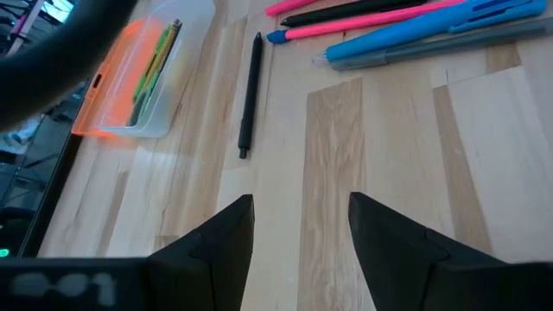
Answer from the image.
Scanning the photo from left to right, which object comes up first: the black pen seen at (246, 126) or the grey pen seen at (537, 28)?
Answer: the black pen
If every pixel's x were replaced by width minus x, which side would the blue pen seen at (475, 14) land on, left or right?
Answer: left
Numbering the items starting from the image's left edge, which gets number 1, the black pen seen at (246, 126) or the grey pen seen at (537, 28)?
Answer: the black pen
